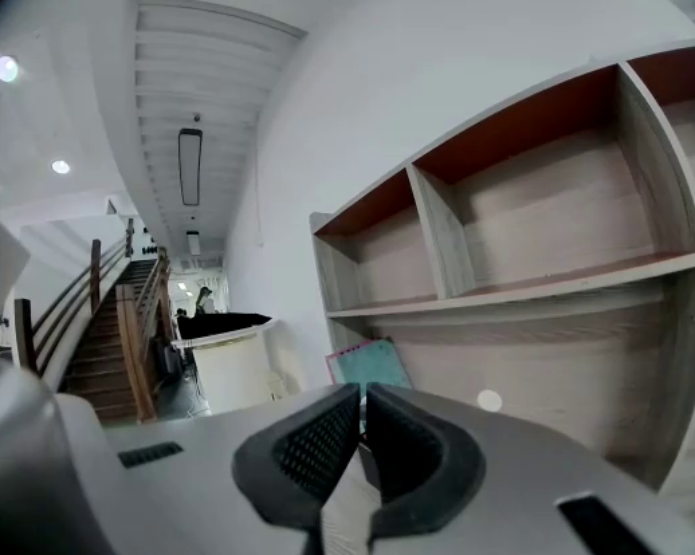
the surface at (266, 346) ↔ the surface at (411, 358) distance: 157.5 centimetres
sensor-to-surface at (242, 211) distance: 211.0 centimetres
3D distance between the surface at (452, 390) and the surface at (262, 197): 159.9 centimetres
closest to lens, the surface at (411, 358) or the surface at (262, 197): the surface at (411, 358)
